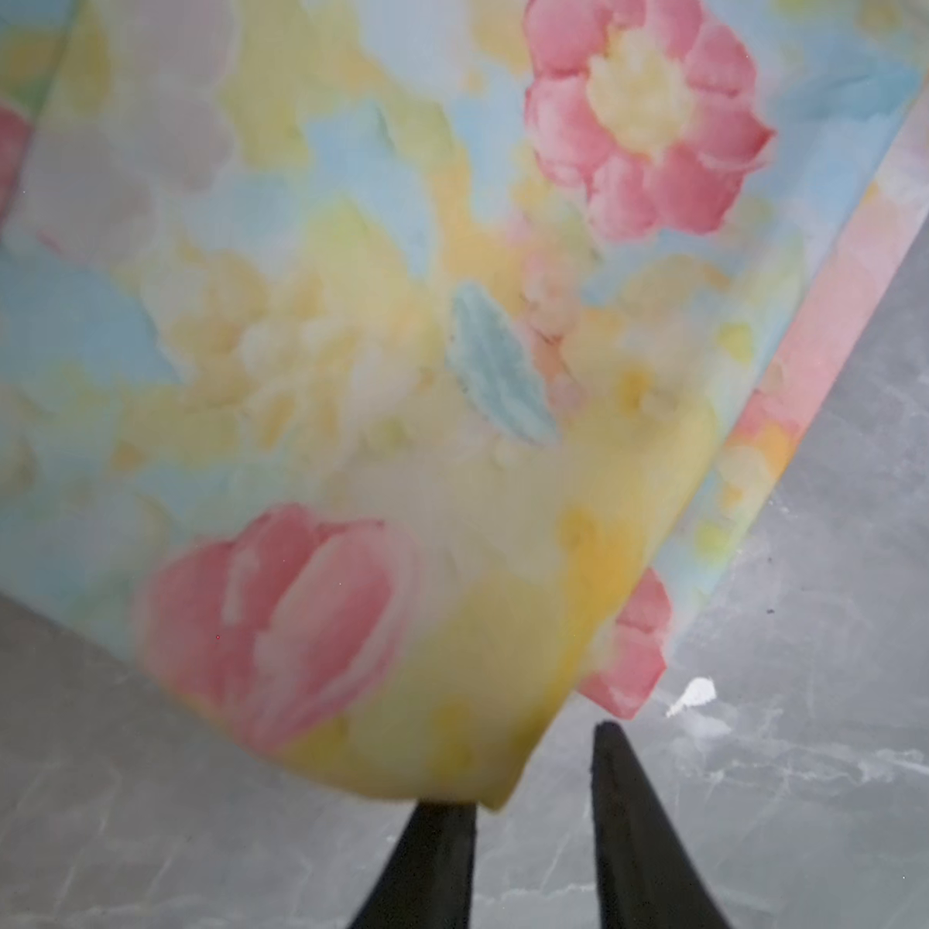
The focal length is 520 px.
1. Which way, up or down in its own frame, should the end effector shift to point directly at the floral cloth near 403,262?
up
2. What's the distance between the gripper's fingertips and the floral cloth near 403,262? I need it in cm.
around 8.4 cm
